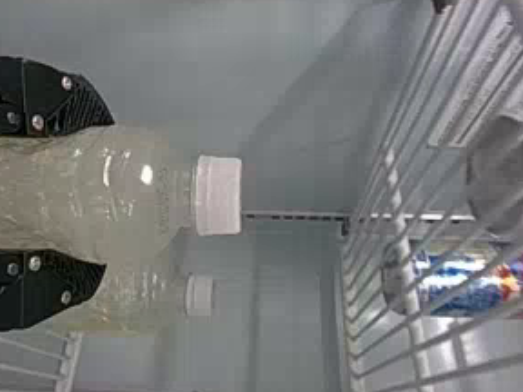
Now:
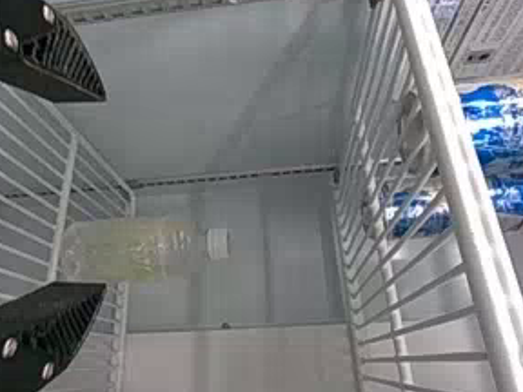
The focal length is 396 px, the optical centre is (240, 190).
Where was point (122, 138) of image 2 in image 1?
hidden
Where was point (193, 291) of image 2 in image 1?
[161, 347]
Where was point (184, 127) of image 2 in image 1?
[177, 148]
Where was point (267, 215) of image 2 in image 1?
[261, 264]
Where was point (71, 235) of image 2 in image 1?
hidden
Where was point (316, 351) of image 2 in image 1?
out of view
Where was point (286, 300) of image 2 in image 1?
[272, 371]
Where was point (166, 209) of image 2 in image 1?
hidden
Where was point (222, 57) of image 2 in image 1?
[235, 61]
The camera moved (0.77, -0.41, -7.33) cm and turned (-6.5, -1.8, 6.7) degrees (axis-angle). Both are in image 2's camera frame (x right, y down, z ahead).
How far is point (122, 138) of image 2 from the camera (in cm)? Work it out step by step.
Same point in image 1: hidden, so can't triangulate
Depth ≈ 43.0 cm
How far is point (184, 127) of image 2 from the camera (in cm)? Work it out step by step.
Same point in image 1: (177, 148)
Lens distortion: small
Without the rotation = (177, 148) rotated by (6.5, 1.8, -6.7) degrees = (182, 109)
Parallax in y = 109 - 127 = -18 px
Pixels from centre = 109 - 190 = -81 px
Depth = (focal length * move down - pixels from centre * move ahead) / parallax = (396 * (-0.41) - (-81) * (-7.33)) / (-18) = (-162.36 - 593.73) / (-18) = -756.09 / (-18) = 42.0 cm
